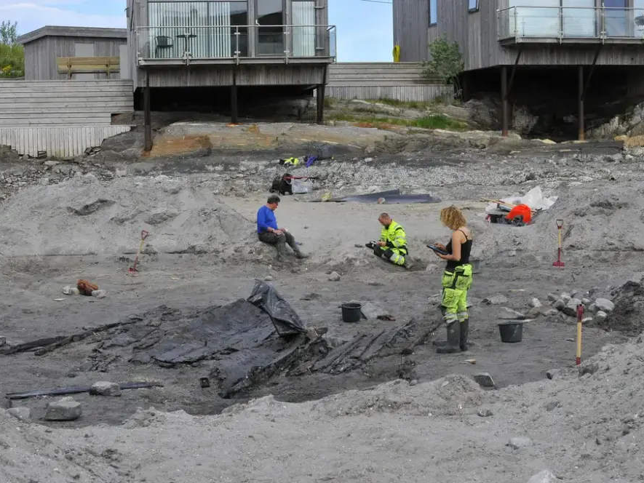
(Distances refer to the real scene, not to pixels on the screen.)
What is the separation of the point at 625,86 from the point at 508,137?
7309 mm

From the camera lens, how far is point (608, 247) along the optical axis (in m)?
16.9

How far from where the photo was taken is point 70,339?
11556mm

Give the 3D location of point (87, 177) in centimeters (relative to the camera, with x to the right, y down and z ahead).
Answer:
(-479, -130, 1935)

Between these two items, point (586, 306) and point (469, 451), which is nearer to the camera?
point (469, 451)

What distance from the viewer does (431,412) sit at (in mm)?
8012

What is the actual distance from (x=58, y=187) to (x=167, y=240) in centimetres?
282

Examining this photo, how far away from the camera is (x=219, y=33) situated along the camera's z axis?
95.0 feet

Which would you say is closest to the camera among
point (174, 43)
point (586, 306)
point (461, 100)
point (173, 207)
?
point (586, 306)

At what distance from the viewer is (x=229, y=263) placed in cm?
1693

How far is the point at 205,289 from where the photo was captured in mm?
15025

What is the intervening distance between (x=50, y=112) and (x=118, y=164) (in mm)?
4488

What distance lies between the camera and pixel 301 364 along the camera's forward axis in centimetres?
1047

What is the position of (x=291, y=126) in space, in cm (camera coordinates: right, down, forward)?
(-94, -353, 2904)

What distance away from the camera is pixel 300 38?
29.4 meters

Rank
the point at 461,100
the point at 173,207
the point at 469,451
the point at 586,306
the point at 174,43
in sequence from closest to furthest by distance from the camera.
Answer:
1. the point at 469,451
2. the point at 586,306
3. the point at 173,207
4. the point at 174,43
5. the point at 461,100

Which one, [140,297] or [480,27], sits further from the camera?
[480,27]

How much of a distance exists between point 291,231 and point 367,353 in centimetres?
793

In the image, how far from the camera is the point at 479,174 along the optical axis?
25008mm

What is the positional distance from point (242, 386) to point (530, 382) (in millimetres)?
2855

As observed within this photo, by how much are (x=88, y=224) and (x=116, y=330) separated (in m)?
6.49

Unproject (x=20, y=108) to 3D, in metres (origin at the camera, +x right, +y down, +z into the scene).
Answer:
(-9.72, -4.30, 30.39)
